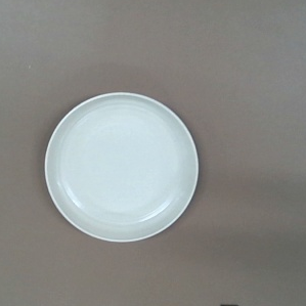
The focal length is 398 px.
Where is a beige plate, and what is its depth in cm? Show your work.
Position in the image: (121, 165)
Opposite edges: (44, 167), (199, 167)
Span in the image = 199 - 44 = 155 px
Actual span ~ 20.0 cm
Depth = focal length * actual span / span in the image = 398 * 20.0 / 155 = 51.4 cm
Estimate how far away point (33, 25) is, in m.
0.497
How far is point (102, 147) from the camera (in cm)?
52.5
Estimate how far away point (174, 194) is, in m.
0.532
